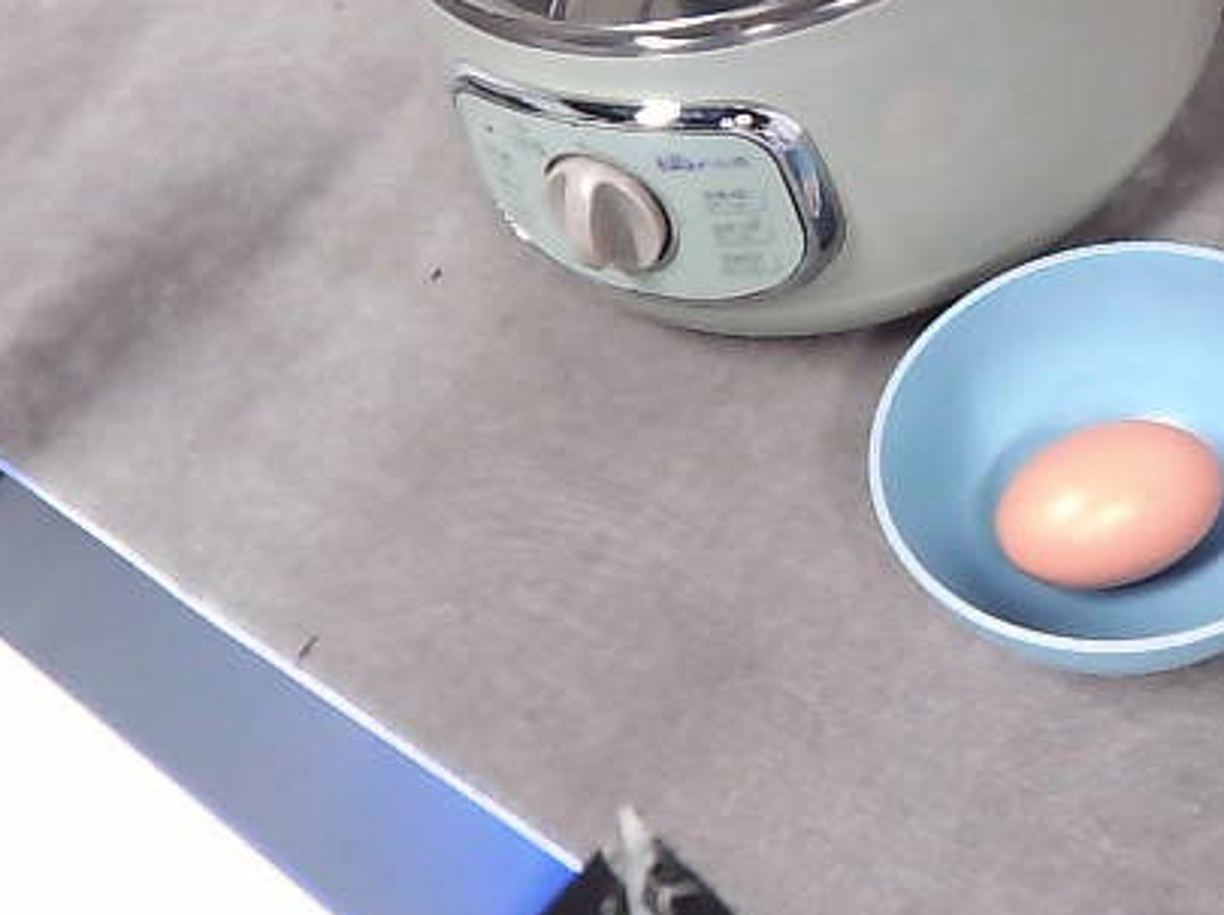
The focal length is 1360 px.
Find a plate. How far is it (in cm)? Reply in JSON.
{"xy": [962, 545], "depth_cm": 37.8}
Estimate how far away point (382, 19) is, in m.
0.592
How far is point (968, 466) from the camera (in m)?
0.388
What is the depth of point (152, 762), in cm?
46.6
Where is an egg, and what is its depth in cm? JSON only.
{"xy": [1110, 502], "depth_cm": 35.2}
